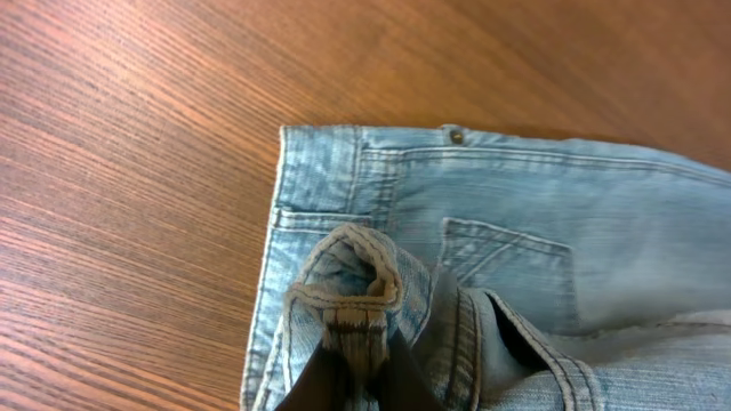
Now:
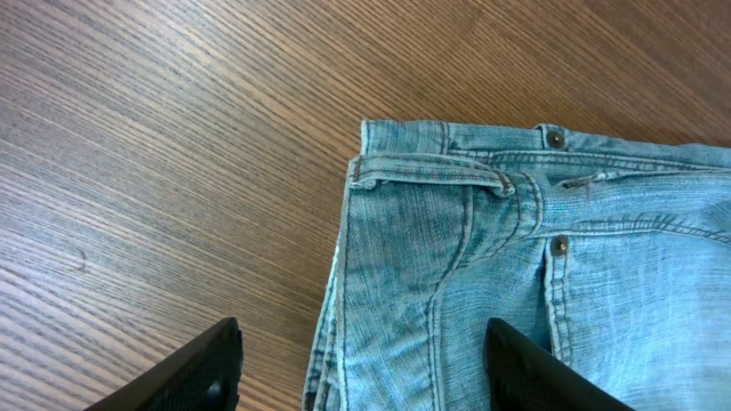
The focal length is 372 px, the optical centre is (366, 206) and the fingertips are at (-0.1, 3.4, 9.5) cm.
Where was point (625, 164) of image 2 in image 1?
[518, 157]
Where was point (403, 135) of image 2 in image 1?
[319, 137]
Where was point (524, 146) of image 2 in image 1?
[430, 144]
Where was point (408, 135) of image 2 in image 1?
[323, 137]
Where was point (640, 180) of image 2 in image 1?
[529, 170]
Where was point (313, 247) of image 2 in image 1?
[242, 249]
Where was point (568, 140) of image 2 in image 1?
[467, 138]
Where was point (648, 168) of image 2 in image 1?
[538, 159]
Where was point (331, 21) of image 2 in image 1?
[247, 37]
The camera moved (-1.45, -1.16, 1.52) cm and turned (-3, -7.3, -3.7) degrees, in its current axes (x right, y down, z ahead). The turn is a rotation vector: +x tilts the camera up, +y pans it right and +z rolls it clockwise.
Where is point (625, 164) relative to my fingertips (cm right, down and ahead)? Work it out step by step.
Same point in image 1: (518, 157)
Lens distortion: small
With the camera's turn undone = (518, 157) rotated by (3, 7.3, 3.7) degrees = (582, 145)
Shift in x = 582 - 625 = -43 px
Pixels from centre = 582 - 366 = 216 px
Depth = (focal length * move right - pixels from centre * move ahead) / shift = (372 * (-1.45) - 216 * 1.52) / (-43) = (-539.4 - 328.32) / (-43) = -867.72 / (-43) = 20.2 cm
Right of the camera = (x - centre x) * depth / focal length = (625 - 366) * 20.2 / 372 = 14.1 cm
Down from the camera = (y - centre y) * depth / focal length = (164 - 206) * 20.2 / 372 = -2.3 cm
Offset = (right, down, depth) - fingertips = (14.1, -2.3, 20.2) - (-0.1, 3.4, 9.5) = (14.2, -5.7, 10.7) cm
If I closed now, would that point be between the fingertips? no
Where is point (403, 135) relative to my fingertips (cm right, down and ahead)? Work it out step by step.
Same point in image 1: (319, 137)
Lens distortion: small
With the camera's turn undone = (319, 137) rotated by (3, 7.3, 3.7) degrees = (372, 116)
Shift in x = 372 - 403 = -31 px
Pixels from centre = 372 - 366 = 6 px
Depth = (focal length * move right - pixels from centre * move ahead) / shift = (372 * (-1.45) - 6 * 1.52) / (-31) = (-539.4 - 9.12) / (-31) = -548.52 / (-31) = 17.7 cm
Right of the camera = (x - centre x) * depth / focal length = (403 - 366) * 17.7 / 372 = 1.8 cm
Down from the camera = (y - centre y) * depth / focal length = (135 - 206) * 17.7 / 372 = -3.4 cm
Offset = (right, down, depth) - fingertips = (1.8, -3.4, 17.7) - (-0.1, 3.4, 9.5) = (1.9, -6.8, 8.2) cm
If I closed now, would that point be between the fingertips? no
